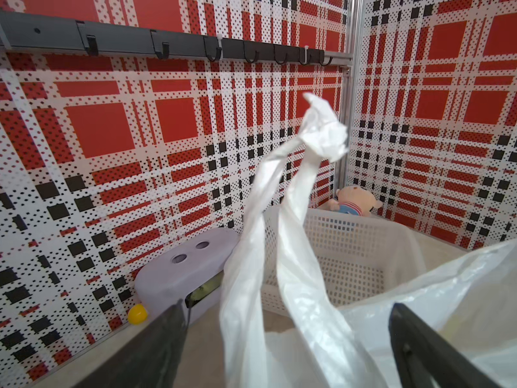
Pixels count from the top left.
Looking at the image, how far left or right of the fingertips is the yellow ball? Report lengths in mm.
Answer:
left by 251
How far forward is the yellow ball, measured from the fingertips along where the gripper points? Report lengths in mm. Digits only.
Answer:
182
